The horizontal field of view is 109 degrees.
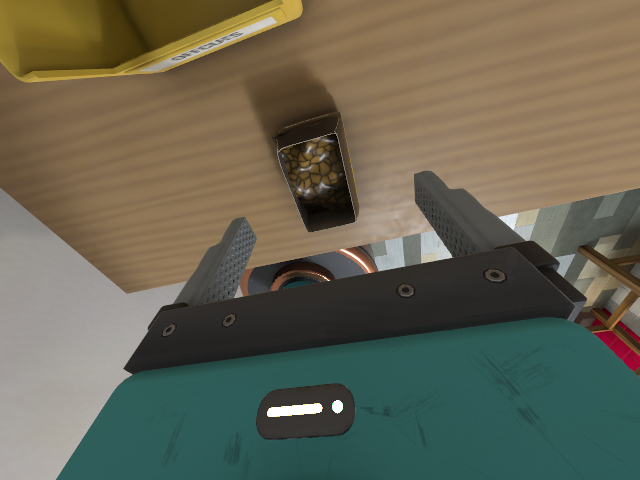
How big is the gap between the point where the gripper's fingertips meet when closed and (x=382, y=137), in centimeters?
14.5

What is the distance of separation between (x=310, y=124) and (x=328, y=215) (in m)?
0.11

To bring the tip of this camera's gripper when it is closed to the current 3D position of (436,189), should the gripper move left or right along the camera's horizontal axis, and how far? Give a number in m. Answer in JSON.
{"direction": "right", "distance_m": 0.054}

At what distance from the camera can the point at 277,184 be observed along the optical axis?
11.03 inches

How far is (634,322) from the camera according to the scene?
1.48m

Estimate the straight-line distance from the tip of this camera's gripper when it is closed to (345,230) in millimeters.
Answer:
171

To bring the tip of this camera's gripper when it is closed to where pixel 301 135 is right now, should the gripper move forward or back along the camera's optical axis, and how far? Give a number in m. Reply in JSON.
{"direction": "forward", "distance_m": 0.054}

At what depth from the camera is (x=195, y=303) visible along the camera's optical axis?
97 mm

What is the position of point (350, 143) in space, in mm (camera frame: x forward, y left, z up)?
(250, -34, 106)

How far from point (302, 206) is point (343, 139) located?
10.2 centimetres

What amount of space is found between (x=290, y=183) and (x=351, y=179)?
0.07 m

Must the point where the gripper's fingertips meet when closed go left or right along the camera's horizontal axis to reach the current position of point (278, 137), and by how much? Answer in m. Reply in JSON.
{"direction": "left", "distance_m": 0.045}

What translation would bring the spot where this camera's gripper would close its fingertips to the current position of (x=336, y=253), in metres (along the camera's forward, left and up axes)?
(0.664, -0.054, -0.069)

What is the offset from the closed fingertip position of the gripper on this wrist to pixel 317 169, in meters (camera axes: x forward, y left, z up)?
(0.101, 0.008, 0.058)

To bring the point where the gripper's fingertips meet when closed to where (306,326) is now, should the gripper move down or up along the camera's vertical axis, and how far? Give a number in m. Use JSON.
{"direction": "down", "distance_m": 0.042}

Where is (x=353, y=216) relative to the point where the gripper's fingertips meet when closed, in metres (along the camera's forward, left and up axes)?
(0.115, -0.034, 0.007)

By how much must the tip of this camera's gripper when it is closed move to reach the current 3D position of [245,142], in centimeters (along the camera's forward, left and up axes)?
(10.0, 8.7, 8.7)

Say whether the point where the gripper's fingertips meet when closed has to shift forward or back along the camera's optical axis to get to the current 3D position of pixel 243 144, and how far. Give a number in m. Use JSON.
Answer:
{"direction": "forward", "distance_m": 0.101}

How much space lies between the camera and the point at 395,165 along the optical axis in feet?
0.87

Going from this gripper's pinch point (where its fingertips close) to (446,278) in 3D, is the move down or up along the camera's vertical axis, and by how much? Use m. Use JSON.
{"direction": "down", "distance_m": 0.030}
